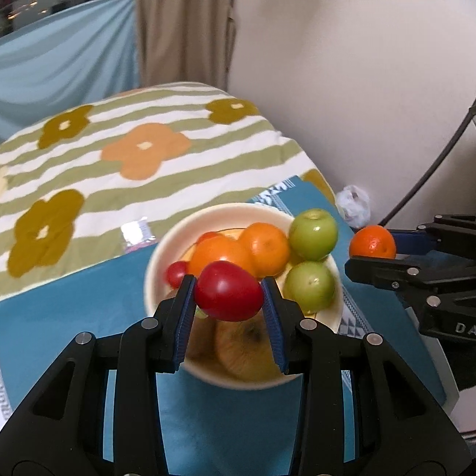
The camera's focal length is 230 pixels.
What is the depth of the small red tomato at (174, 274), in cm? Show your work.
Physical size ≈ 2.8 cm
Edges: (169, 285), (182, 260)
Apparent size = √((182 − 169)² + (285 − 260)²) = 28 px
Distance = focal length × physical size / apparent size = 230 × 2.8 / 28 = 23.0 cm
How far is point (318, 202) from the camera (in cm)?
32.1
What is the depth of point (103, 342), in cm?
6.6
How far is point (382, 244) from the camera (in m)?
0.123
